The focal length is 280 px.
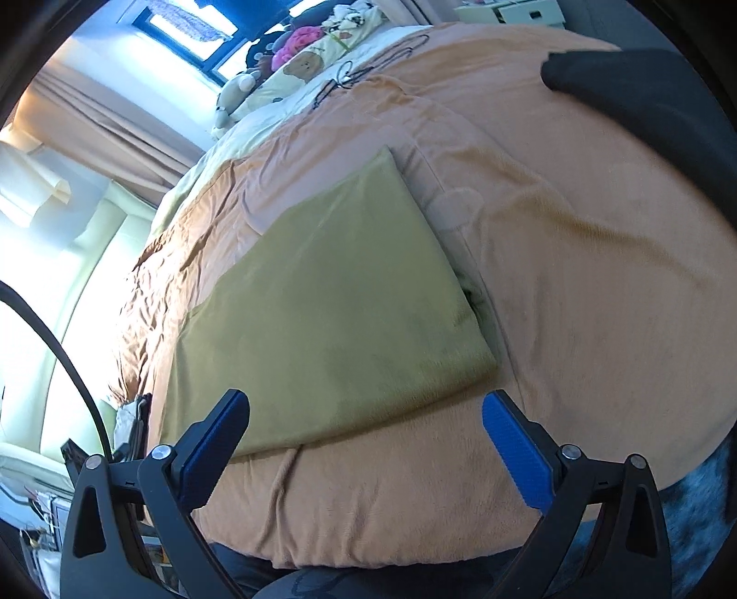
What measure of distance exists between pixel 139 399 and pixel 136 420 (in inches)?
2.36

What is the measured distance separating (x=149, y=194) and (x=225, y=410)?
180.9 cm

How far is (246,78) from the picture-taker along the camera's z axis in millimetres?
1100

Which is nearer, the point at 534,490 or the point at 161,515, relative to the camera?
the point at 161,515

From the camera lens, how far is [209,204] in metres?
0.797

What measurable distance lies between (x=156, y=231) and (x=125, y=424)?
2.668 feet

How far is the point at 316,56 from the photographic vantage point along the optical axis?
1.034 m

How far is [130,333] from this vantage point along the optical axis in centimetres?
79.6

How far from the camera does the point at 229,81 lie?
110.0cm

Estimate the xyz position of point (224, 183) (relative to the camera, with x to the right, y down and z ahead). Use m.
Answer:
(-0.434, -0.379, 0.773)

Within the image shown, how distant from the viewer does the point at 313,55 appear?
1030mm

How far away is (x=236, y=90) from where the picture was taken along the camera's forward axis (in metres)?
1.118

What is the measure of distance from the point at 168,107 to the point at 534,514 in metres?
1.928

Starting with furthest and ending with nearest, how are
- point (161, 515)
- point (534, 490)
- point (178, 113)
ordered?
point (178, 113), point (534, 490), point (161, 515)

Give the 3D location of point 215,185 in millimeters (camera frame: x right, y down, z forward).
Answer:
(-491, -395, 812)

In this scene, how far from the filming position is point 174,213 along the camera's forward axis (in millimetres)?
990
